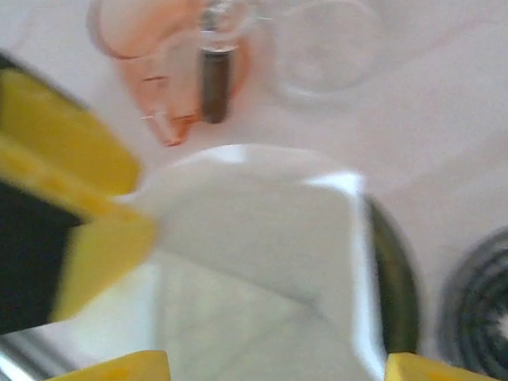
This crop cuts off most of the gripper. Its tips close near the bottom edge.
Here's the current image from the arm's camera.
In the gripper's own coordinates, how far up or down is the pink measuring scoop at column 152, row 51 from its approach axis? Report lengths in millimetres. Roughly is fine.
22 up
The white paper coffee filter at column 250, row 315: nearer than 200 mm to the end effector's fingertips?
yes
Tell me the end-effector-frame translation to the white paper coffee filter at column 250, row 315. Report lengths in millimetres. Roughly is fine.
10 to the left, 44 down and 71 forward
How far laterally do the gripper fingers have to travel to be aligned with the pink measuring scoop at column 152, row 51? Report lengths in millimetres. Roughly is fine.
105 to the left
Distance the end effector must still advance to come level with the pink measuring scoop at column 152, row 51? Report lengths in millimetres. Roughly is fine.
334
